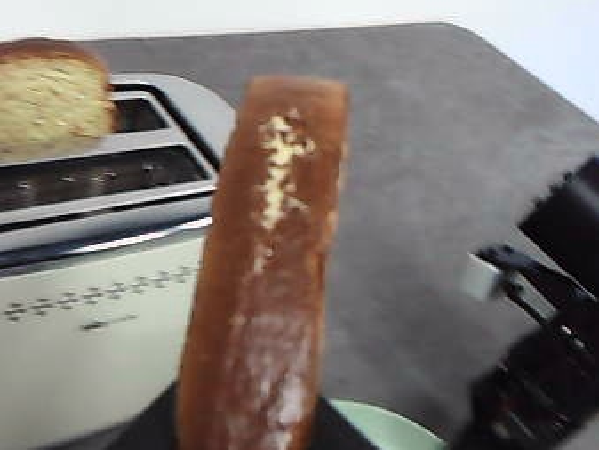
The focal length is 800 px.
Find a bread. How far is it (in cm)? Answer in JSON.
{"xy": [251, 358], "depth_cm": 9.4}
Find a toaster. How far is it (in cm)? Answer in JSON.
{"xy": [2, 310], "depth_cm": 39.0}
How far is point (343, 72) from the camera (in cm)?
99.9
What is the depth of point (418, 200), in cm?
81.7
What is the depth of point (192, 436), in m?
0.095
